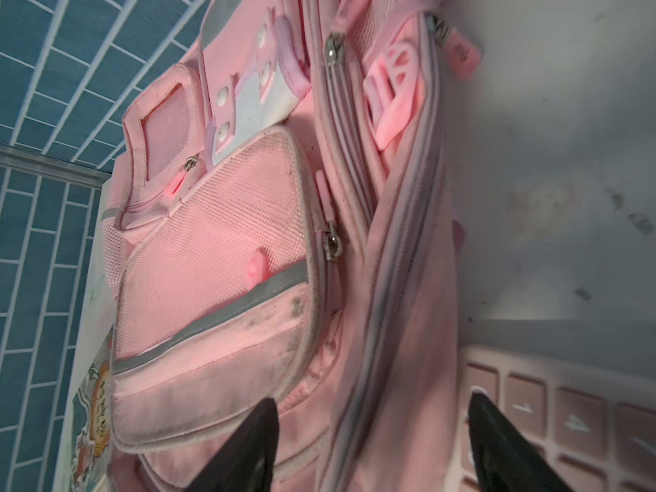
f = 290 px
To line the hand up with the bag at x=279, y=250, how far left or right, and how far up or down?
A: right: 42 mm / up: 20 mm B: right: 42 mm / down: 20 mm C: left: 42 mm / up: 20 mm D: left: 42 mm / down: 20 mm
C
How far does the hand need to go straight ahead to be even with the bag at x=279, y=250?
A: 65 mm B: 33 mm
A
